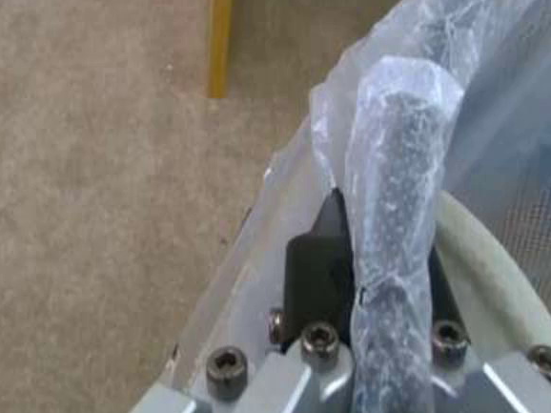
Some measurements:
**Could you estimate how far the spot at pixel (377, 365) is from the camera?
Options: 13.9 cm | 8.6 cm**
8.6 cm

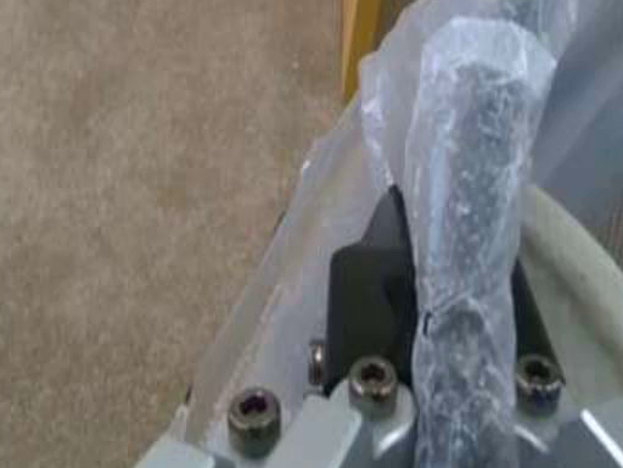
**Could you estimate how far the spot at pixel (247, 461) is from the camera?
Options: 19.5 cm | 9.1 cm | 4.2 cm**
9.1 cm

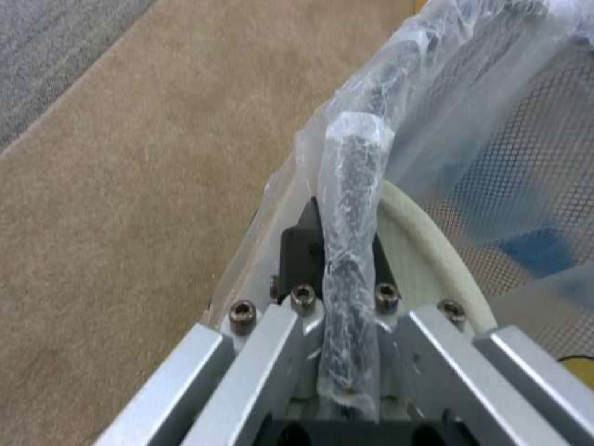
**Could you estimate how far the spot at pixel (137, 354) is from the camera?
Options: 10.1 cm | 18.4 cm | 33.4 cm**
33.4 cm

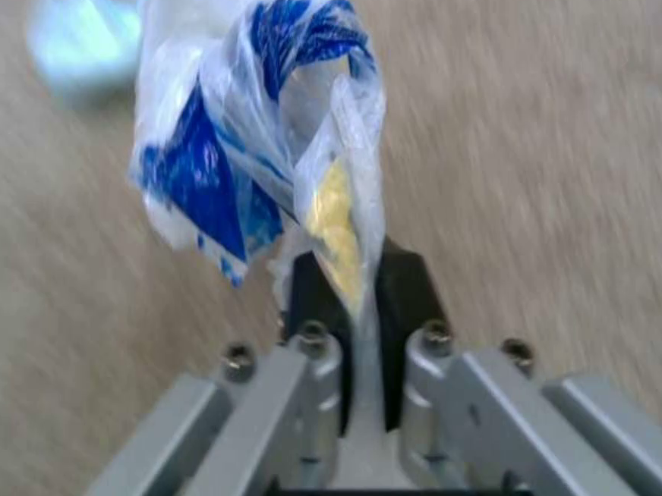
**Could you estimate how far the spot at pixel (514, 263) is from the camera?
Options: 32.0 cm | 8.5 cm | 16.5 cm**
16.5 cm

